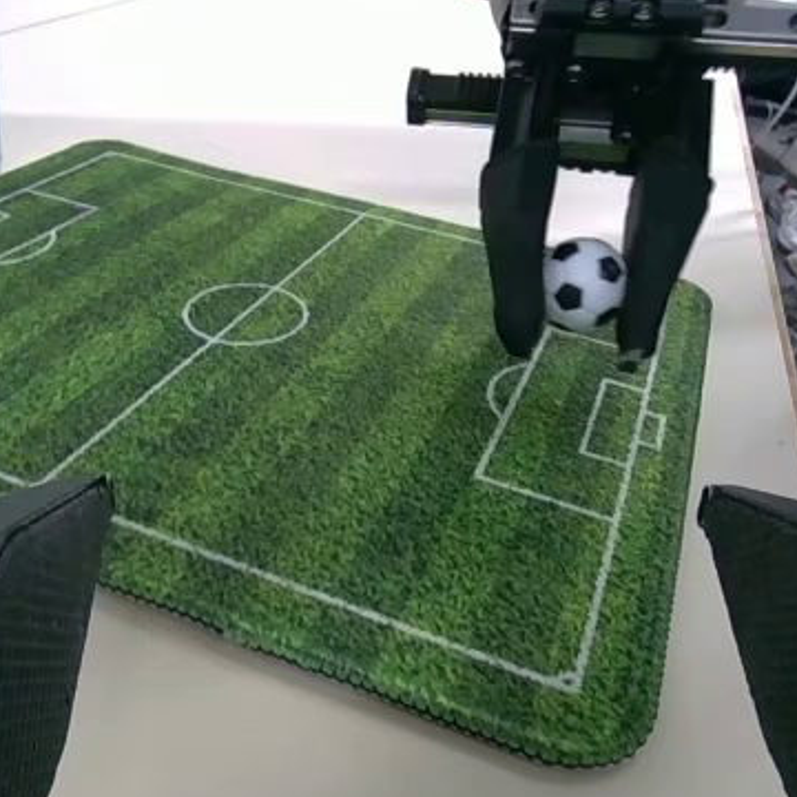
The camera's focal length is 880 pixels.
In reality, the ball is 0.8 in wide.
